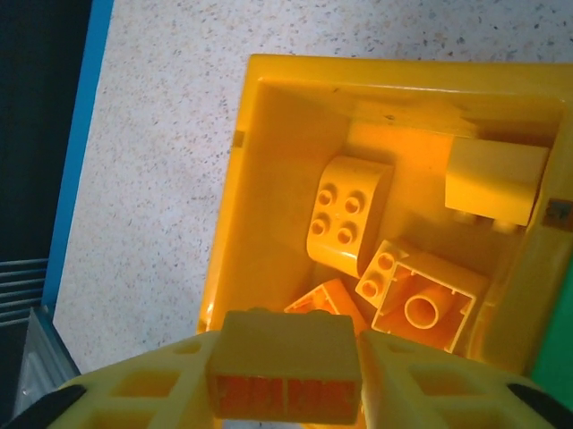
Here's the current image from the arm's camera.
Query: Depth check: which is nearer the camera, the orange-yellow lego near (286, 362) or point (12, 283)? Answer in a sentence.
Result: Checking the orange-yellow lego near (286, 362) against point (12, 283), the one with less depth is the orange-yellow lego near (286, 362).
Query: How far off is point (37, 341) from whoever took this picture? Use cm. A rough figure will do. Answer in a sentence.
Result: Point (37, 341) sits 54 centimeters from the camera.
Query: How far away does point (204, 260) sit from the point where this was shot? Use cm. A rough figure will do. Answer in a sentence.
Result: The estimated depth of point (204, 260) from the camera is 29 centimeters.
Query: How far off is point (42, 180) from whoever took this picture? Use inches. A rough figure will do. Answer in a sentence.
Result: The depth of point (42, 180) is 19 inches.
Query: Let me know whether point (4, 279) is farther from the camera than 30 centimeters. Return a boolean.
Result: True
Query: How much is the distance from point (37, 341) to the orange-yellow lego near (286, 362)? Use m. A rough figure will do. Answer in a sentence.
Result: The actual distance between point (37, 341) and the orange-yellow lego near (286, 362) is close to 0.62 meters.
